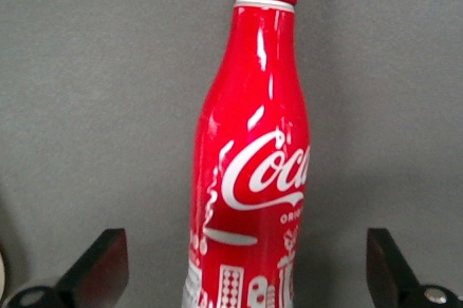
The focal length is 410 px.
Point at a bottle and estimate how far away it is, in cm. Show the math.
Position in the image: (253, 135)
Endpoints: (195, 149), (308, 158)
Span in the image = √((308 - 195)² + (158 - 149)²) = 113 px
True span ≈ 4.8 cm
Depth = focal length × true span / span in the image = 410 × 4.8 / 113 = 17.4 cm
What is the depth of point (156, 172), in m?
0.219
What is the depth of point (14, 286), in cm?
23.4
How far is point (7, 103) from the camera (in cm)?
22.6
